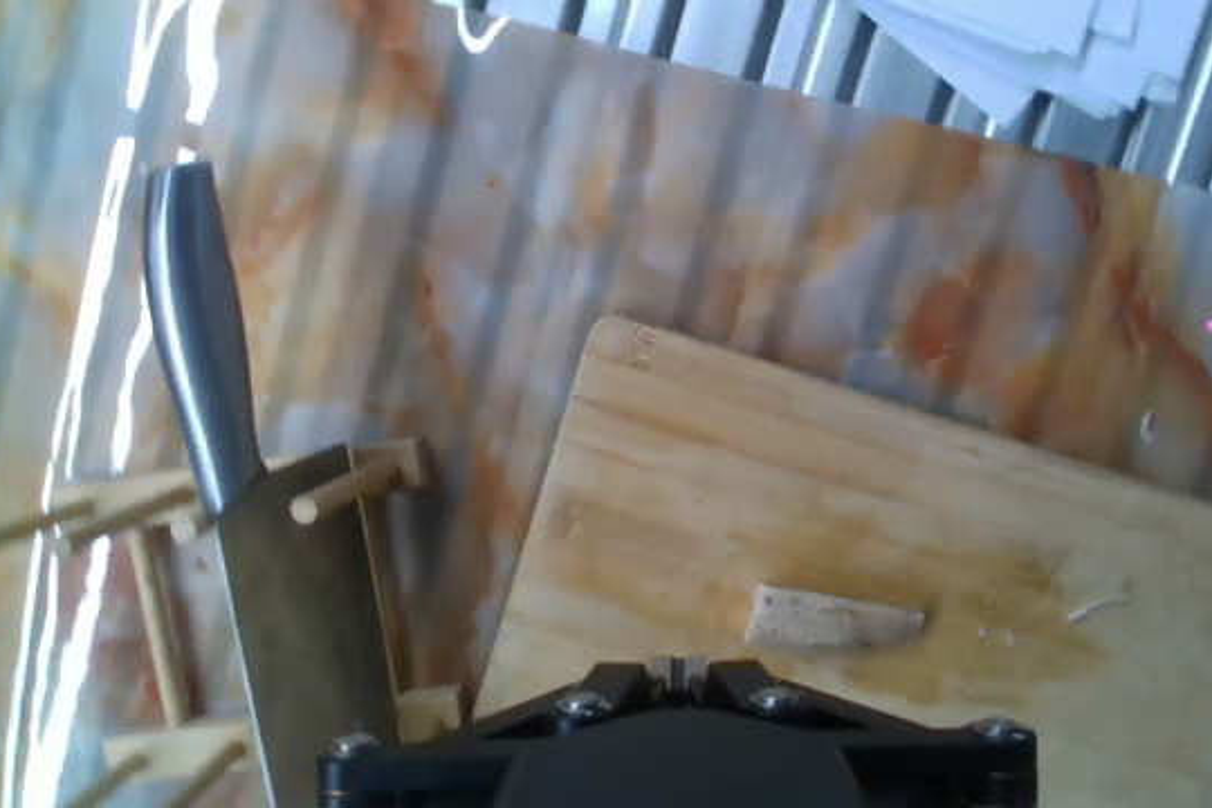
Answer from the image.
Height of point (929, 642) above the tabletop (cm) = 1.6
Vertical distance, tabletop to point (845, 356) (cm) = 0.0
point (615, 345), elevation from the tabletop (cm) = 1.7
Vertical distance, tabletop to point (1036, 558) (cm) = 1.6
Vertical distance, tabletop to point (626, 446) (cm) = 1.7
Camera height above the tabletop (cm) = 44.1
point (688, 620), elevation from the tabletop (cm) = 1.6
